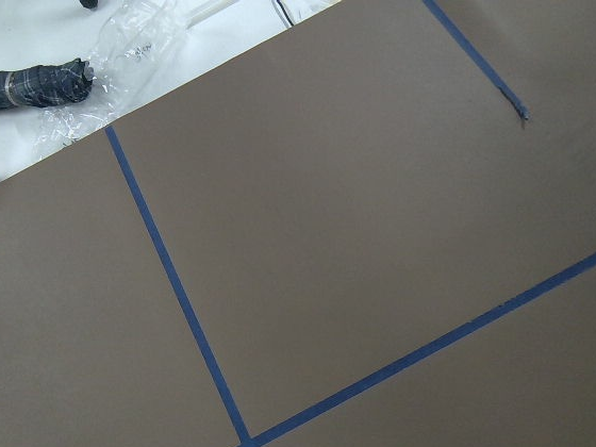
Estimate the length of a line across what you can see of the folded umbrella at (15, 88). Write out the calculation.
Actual span ≈ 4.9 cm
Edges: (13, 72), (18, 106)
Apparent span = √((18 - 13)² + (106 - 72)²) = 34 px
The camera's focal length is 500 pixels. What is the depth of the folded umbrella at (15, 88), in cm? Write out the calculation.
Depth = focal length · actual span / apparent span = 500 · 4.9 / 34 = 72.1 cm
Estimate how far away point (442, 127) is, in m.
0.524
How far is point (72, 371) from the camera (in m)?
0.505
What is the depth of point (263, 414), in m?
0.463
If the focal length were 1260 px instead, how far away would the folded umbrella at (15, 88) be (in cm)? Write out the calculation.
Depth = focal length · actual span / apparent span = 1260 · 4.9 / 34 = 181.6 cm
